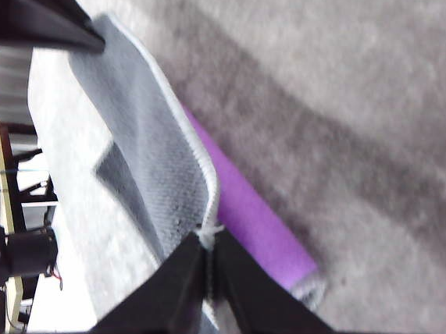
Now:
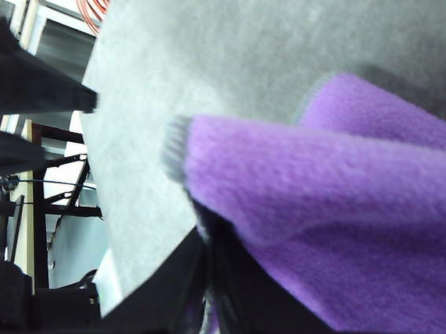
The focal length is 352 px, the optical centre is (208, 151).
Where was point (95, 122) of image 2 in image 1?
[41, 112]
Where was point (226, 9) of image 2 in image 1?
hidden
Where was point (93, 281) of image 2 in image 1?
[51, 228]
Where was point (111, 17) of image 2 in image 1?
hidden
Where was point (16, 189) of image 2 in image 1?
out of view
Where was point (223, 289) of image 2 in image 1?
on the gripper
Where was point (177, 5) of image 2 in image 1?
hidden
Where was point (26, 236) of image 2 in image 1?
[6, 218]
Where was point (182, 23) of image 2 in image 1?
hidden
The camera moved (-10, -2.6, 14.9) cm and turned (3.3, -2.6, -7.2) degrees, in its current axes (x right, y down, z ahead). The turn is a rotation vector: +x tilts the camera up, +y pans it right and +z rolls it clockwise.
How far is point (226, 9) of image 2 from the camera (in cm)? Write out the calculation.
In image 1: hidden, so can't triangulate
Estimated depth ≈ 27.6 cm
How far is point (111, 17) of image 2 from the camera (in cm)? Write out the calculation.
In image 1: hidden, so can't triangulate
Estimated depth ≈ 53.8 cm
